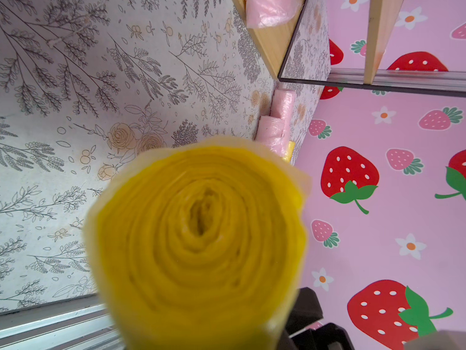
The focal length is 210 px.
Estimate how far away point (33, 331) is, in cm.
21.0
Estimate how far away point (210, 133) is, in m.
0.334
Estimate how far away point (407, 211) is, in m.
0.589
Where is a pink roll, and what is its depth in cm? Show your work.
Pixel: (271, 126)
Endpoints: (256, 131), (281, 137)
Size in the image = sqrt((281 - 256)**2 + (137 - 131)**2) = 26 px
Physical size ~ 5.2 cm
Depth = focal length * physical size / size in the image = 210 * 5.2 / 26 = 42.0 cm
